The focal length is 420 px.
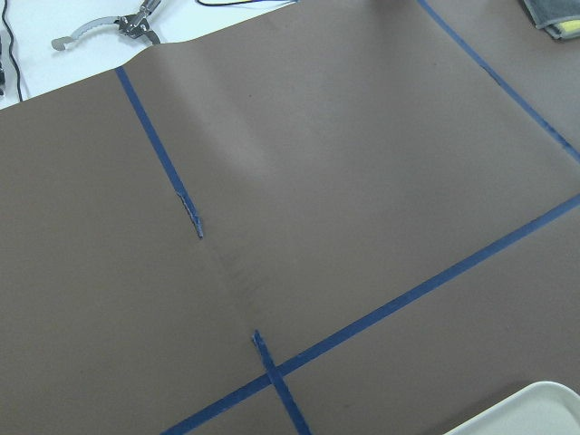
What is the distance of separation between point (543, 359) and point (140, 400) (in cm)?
34.9

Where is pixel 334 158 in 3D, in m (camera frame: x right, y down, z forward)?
(0.048, -0.067, 0.457)

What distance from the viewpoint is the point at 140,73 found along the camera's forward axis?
507mm

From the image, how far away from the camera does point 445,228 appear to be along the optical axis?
0.422 metres

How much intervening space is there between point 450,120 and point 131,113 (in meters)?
0.364

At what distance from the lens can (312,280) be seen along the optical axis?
39.8 centimetres

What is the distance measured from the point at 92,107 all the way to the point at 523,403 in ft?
1.724

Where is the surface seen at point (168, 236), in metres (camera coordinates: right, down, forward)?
(-0.121, 0.017, 0.416)

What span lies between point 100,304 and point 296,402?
198 mm

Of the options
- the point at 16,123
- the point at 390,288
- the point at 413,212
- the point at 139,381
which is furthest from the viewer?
the point at 16,123

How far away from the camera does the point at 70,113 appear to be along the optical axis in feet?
1.575

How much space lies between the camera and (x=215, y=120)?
0.478 meters

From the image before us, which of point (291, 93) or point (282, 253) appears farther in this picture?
point (291, 93)

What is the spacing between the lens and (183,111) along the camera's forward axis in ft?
1.583

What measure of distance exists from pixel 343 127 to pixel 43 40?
1.698 ft

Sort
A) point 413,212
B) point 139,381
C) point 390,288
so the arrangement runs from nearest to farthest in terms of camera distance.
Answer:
1. point 139,381
2. point 390,288
3. point 413,212

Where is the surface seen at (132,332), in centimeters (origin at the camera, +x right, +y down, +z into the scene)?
(-14.1, 10.0, 37.6)

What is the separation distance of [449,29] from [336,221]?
12.52 inches

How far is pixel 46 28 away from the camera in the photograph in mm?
674

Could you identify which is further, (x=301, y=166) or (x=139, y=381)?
(x=301, y=166)

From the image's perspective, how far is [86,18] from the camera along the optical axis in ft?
2.243

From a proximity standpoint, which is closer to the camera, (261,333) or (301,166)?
(261,333)

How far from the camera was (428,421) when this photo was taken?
347 millimetres
